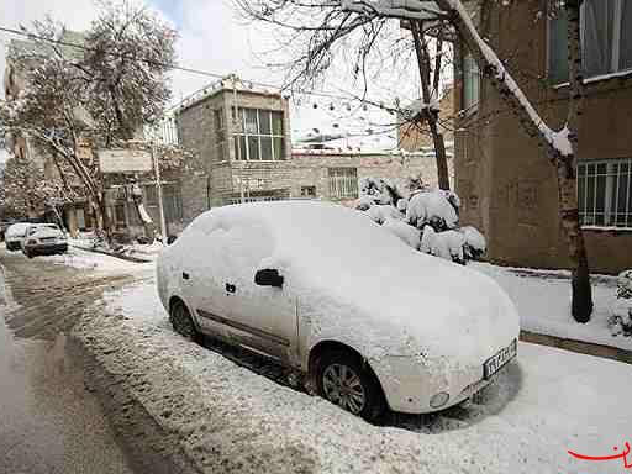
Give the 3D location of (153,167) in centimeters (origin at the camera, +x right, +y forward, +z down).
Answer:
(-716, 1579, -307)

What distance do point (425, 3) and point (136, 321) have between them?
6414mm

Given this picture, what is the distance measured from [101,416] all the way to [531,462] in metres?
3.32

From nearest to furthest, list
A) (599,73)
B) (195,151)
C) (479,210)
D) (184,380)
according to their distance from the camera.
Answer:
(184,380) → (599,73) → (479,210) → (195,151)

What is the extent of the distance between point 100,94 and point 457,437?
722 inches

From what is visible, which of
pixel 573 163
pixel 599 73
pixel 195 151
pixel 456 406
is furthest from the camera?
pixel 195 151

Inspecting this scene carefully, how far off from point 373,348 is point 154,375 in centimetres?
247

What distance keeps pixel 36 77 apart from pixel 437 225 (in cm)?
1809

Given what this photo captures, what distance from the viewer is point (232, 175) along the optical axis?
16220mm

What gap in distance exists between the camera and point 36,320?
618 centimetres

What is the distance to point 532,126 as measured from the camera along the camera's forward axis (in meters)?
4.42

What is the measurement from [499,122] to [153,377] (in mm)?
8044

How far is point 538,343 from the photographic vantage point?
440 centimetres

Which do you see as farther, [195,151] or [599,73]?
[195,151]

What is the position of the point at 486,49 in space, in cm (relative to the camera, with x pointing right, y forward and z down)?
(211, 448, -231)

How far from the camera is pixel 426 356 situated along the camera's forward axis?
2449mm

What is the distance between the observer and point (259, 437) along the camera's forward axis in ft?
8.69

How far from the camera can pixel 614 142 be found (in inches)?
255

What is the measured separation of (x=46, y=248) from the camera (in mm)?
16053

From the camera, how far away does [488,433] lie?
261 centimetres

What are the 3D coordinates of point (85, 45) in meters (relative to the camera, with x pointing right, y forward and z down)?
(-9.72, 15.08, -8.10)

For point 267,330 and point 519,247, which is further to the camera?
point 519,247

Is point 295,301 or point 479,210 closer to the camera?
point 295,301
